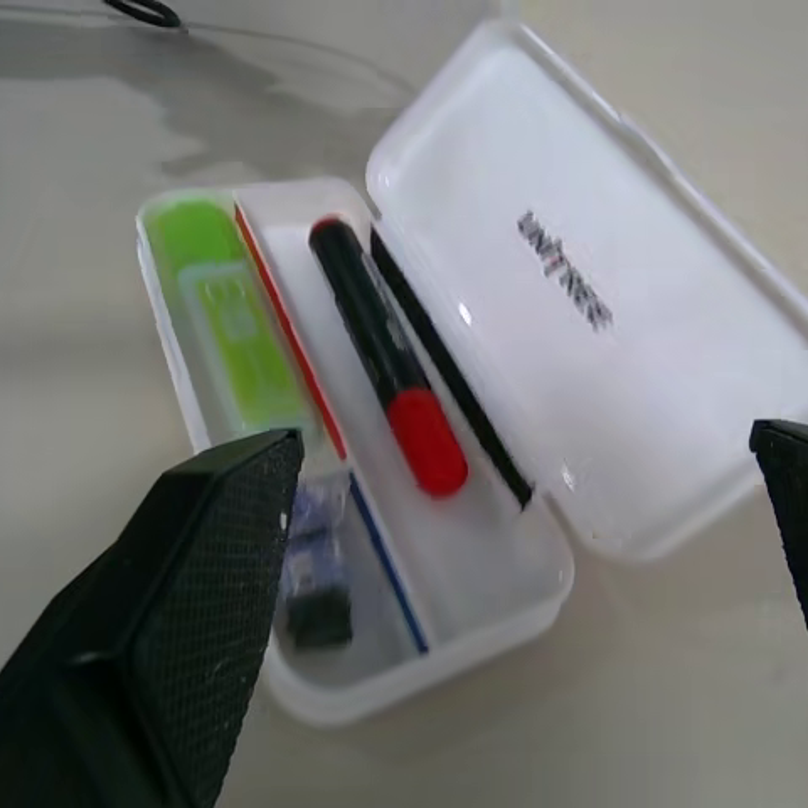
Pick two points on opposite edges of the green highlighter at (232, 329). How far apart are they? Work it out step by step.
Physical span ≈ 2.5 cm
Endpoints: (200, 343), (270, 313)
Span in the image = √((270 - 200)² + (343 - 313)²) = 76 px
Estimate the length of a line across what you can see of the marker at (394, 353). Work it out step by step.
Physical span ≈ 1.6 cm
Endpoints: (365, 366), (410, 346)
Span in the image = √((410 - 365)² + (366 - 346)²) = 49 px
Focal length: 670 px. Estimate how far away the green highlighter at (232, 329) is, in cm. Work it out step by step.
Distance from the camera = focal length × physical span / span in the image = 670 × 2.5 / 76 = 22.0 cm
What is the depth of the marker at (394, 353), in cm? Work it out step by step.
Distance from the camera = focal length × physical span / span in the image = 670 × 1.6 / 49 = 21.9 cm
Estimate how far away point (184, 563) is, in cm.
6.3
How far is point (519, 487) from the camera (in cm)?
21.3
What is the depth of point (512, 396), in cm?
23.0
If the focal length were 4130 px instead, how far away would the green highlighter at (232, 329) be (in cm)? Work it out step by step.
Distance from the camera = focal length × physical span / span in the image = 4130 × 2.5 / 76 = 135.9 cm
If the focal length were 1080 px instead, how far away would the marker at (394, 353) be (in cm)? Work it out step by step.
Distance from the camera = focal length × physical span / span in the image = 1080 × 1.6 / 49 = 35.3 cm
